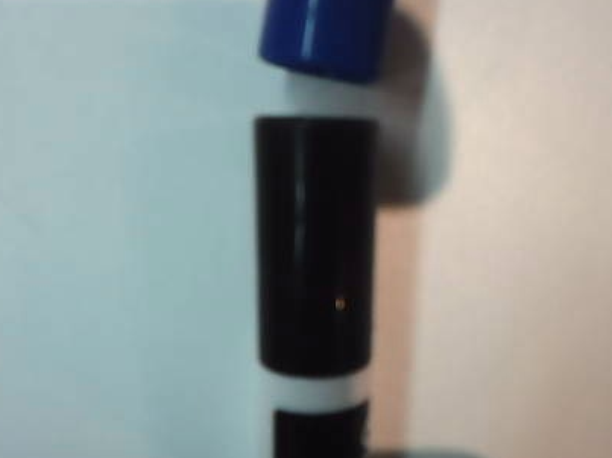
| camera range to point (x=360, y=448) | 9 centimeters |
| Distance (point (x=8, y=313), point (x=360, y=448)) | 6 centimeters |
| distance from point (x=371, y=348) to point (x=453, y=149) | 3 centimeters |
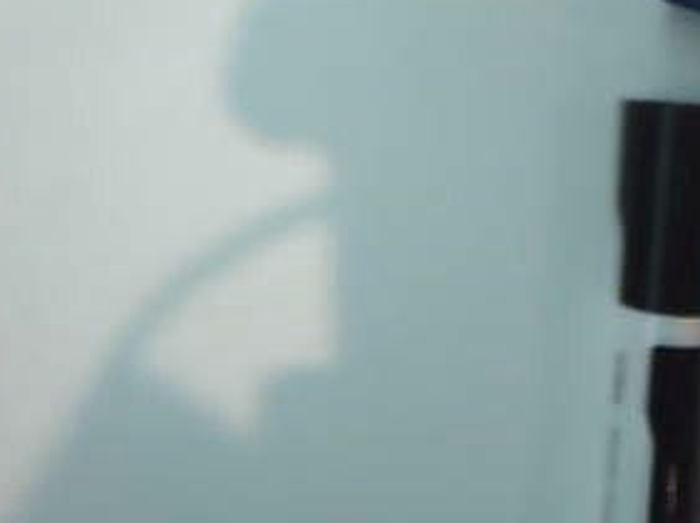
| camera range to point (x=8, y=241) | 21 centimeters |
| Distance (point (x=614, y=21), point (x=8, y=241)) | 11 centimeters |
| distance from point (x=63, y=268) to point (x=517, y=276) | 8 centimeters |
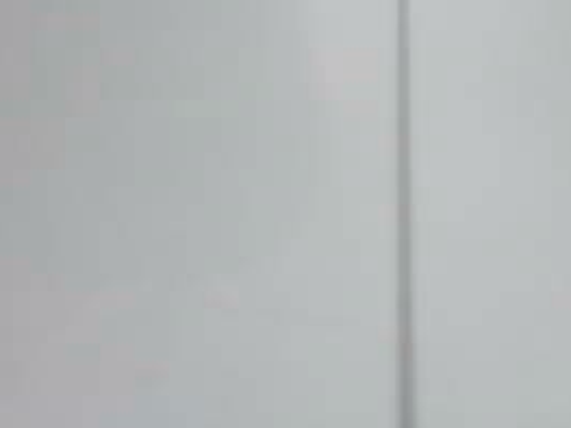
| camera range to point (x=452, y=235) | 28 centimeters |
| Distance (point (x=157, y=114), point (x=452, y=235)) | 12 centimeters |
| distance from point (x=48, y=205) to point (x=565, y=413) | 17 centimeters |
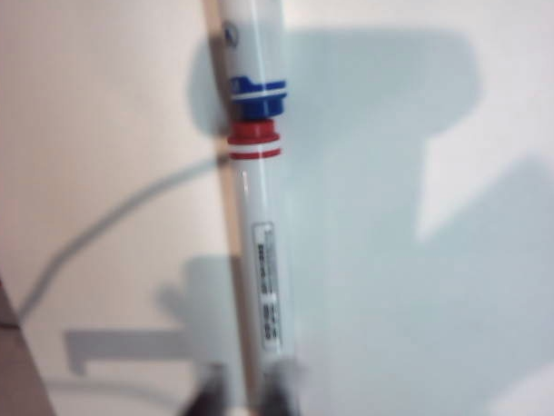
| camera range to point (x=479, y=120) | 12 centimeters |
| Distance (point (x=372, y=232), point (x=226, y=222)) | 5 centimeters |
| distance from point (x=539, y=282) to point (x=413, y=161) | 7 centimeters |
